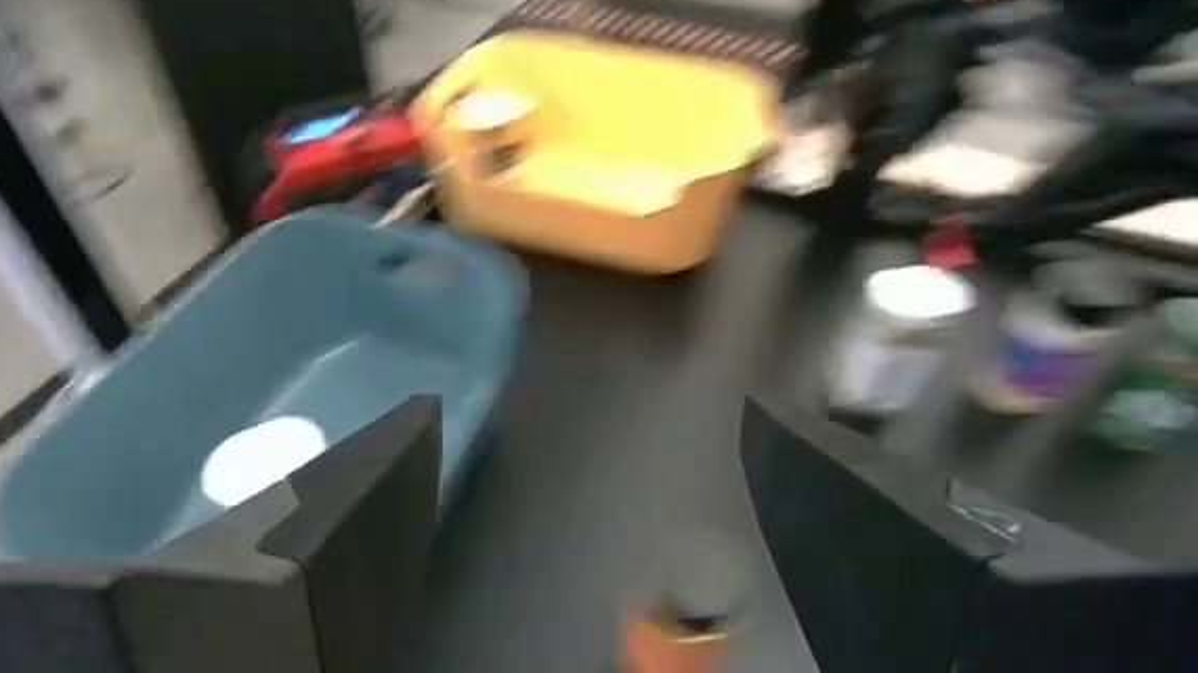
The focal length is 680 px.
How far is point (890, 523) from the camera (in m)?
0.069
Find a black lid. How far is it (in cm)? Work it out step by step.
Location: (1094, 288)
Edge pixels: (1073, 261), (1113, 320)
Size in the image = √((1113 - 1073)² + (320 - 261)²) = 71 px
Physical size ≈ 4.5 cm
Distance = focal length · physical size / size in the image = 680 · 4.5 / 71 = 43.1 cm
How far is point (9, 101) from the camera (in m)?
1.090
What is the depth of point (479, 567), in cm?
41.5
